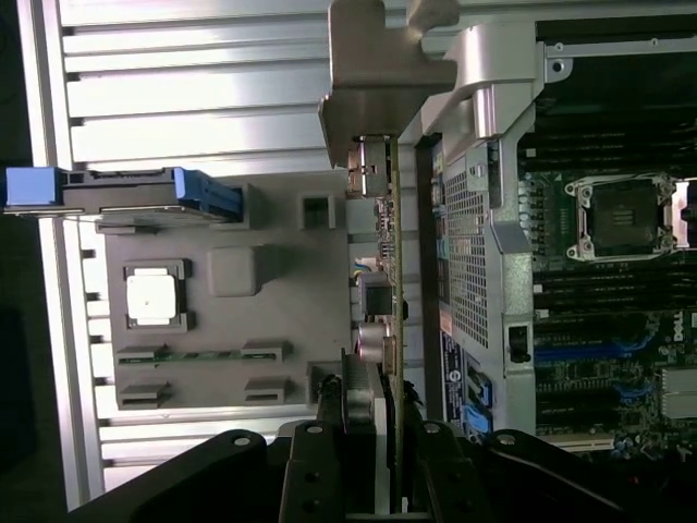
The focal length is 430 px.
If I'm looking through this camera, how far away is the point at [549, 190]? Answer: Around 36.9 cm.
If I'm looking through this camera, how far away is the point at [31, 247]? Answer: Around 124.7 cm.
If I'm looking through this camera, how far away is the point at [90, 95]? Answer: Around 38.6 cm.
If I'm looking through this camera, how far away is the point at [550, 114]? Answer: Around 36.2 cm.
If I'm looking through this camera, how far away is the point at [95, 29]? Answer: Around 38.4 cm.
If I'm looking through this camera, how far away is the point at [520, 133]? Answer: Around 23.7 cm.
